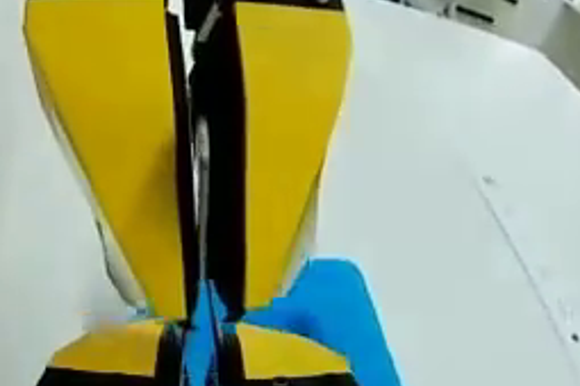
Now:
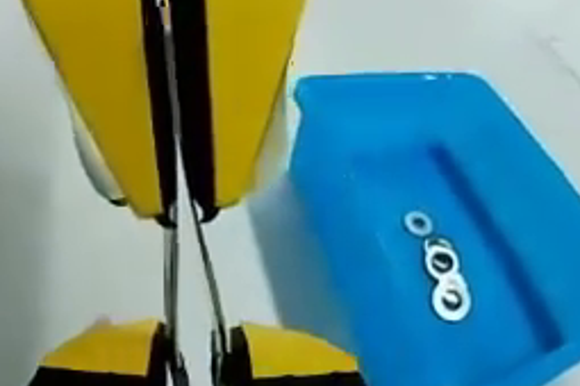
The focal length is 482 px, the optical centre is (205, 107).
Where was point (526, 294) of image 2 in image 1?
out of view
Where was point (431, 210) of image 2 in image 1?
hidden
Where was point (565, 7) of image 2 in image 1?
[518, 135]
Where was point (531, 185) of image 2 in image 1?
out of view
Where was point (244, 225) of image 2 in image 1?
hidden
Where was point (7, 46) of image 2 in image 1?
out of view
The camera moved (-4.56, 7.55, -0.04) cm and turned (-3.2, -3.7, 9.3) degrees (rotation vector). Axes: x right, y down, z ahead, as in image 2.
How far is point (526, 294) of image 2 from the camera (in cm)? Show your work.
Same point in image 1: out of view, so can't triangulate
Depth: about 18.9 cm
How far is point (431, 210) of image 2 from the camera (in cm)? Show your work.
Same point in image 1: hidden, so can't triangulate
Depth: about 23.3 cm
